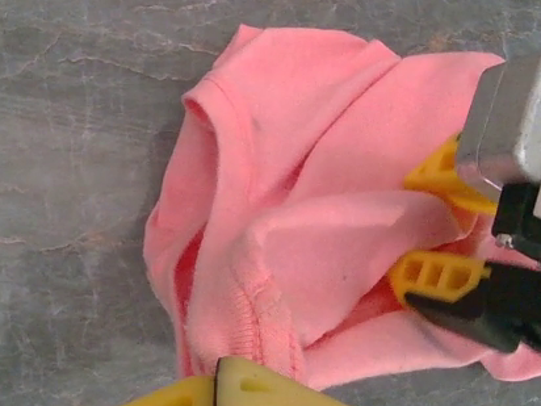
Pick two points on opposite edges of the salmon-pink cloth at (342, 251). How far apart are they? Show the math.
Actual size ≈ 19.2 cm
Opposite edges: (332, 30), (348, 381)
Size in pixels = sqrt((348 - 332)^2 + (381 - 30)^2) = 351 px
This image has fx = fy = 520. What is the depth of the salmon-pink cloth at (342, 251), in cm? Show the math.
Depth = focal length * actual size / size in pixels = 520 * 19.2 / 351 = 28.4 cm
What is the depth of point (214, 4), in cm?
31.6
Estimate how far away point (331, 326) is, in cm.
23.6
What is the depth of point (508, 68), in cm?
15.6
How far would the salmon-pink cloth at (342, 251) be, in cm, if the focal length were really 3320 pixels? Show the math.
Depth = focal length * actual size / size in pixels = 3320 * 19.2 / 351 = 181.6 cm
